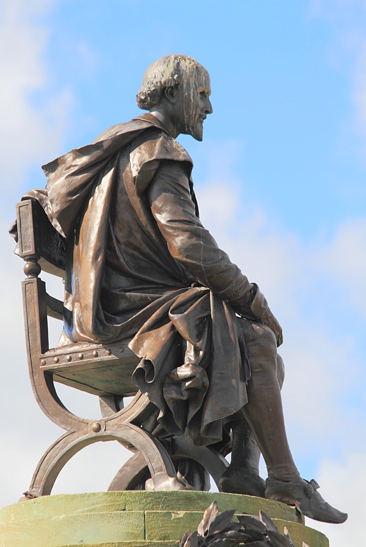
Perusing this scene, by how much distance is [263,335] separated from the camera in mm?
13742

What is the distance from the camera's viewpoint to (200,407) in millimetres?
13070

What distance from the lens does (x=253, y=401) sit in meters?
13.6

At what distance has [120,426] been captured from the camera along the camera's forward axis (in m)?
13.2

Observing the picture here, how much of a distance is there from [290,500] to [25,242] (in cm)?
256

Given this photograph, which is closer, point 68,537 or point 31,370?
point 68,537

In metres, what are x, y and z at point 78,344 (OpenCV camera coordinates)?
(-0.67, 0.46, 13.68)

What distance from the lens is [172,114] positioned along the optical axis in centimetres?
1487

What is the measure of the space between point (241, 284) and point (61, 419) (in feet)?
4.75

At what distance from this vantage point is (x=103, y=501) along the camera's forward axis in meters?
11.9

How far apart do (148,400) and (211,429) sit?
1.42ft

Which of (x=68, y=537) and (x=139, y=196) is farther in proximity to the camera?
(x=139, y=196)

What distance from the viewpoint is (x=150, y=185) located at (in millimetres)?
13953

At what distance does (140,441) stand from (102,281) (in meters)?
1.32

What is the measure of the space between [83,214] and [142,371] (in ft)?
5.62

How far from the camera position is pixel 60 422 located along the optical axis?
1354cm

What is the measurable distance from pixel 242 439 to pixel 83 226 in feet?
6.26

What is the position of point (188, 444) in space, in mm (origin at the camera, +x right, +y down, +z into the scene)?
(42, 1244, 15398)

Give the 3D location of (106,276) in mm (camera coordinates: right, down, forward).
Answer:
(-505, 20, 13992)

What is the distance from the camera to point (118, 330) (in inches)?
529
